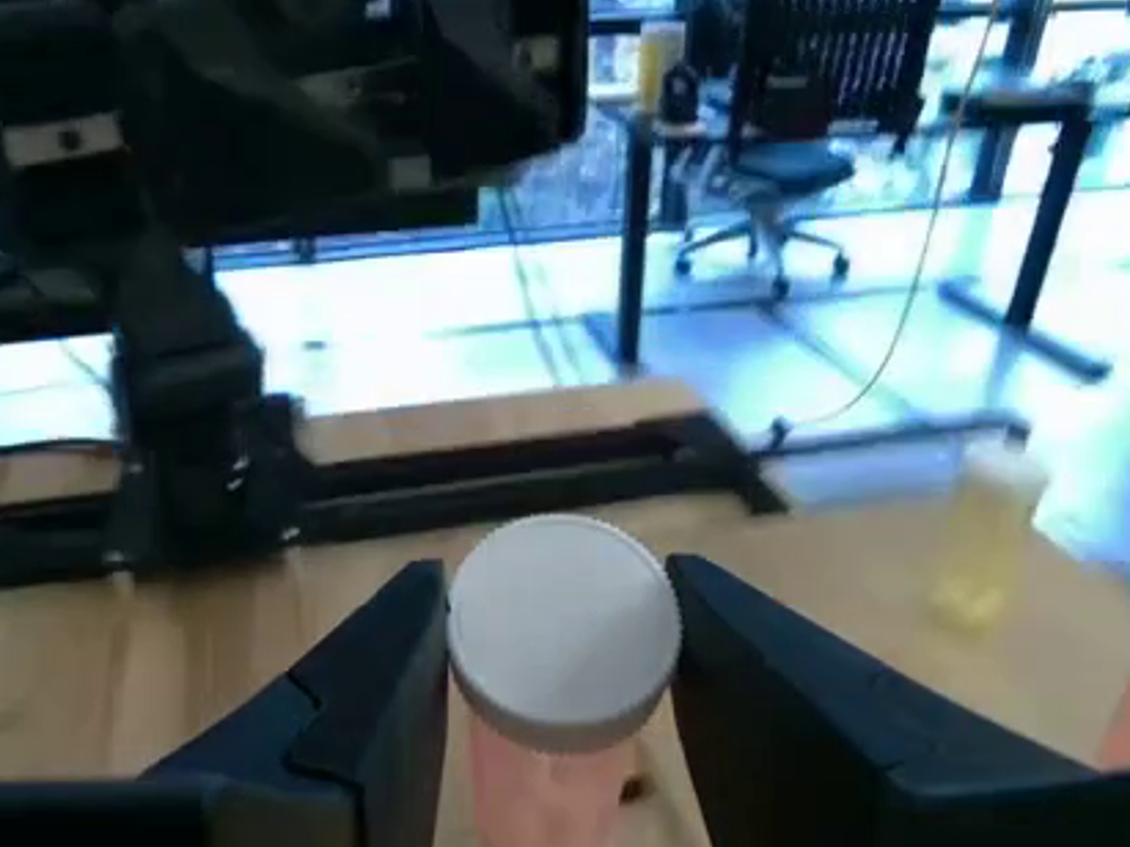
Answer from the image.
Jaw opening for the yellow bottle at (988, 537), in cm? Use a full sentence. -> The real-world width of the yellow bottle at (988, 537) is close to 2.6 centimeters.
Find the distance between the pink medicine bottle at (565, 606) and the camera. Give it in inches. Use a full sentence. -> The z-distance from the camera to the pink medicine bottle at (565, 606) is 3.8 inches.
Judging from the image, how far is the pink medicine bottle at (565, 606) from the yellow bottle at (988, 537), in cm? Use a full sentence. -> The actual distance between the pink medicine bottle at (565, 606) and the yellow bottle at (988, 537) is close to 24.8 centimeters.
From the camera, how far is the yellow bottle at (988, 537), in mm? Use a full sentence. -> The yellow bottle at (988, 537) is at a depth of 289 millimeters.
